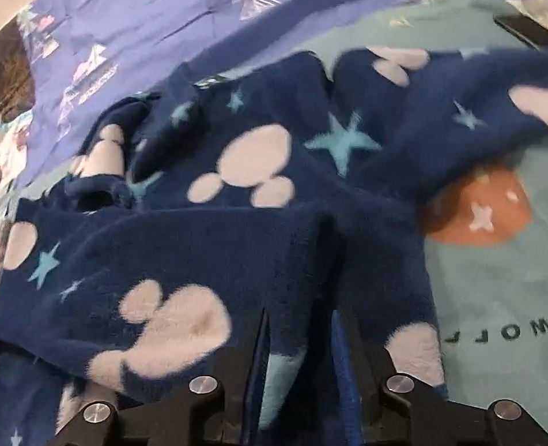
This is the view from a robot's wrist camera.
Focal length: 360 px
- The surface at (443, 139) is how far from the camera? Use centimeters. No need to be exact. Format: JSON
- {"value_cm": 19}
- hey which is further back, the surface at (521, 152) or the surface at (170, 94)
Format: JSON
- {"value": "surface at (170, 94)"}
- Which is nearer to us in this shot, the surface at (193, 119) or the surface at (197, 290)? Format: JSON
- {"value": "surface at (197, 290)"}
- dist the surface at (193, 119) to the surface at (521, 152)? Use centimeters. No need to be exact. Format: JSON
- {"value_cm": 26}
- closer to camera: the surface at (516, 188) or the surface at (203, 72)? Format: JSON
- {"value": "surface at (516, 188)"}
- Next, the distance between the surface at (203, 72) and the surface at (443, 139). Use centimeters. No need to be exact. Format: JSON
- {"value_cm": 51}
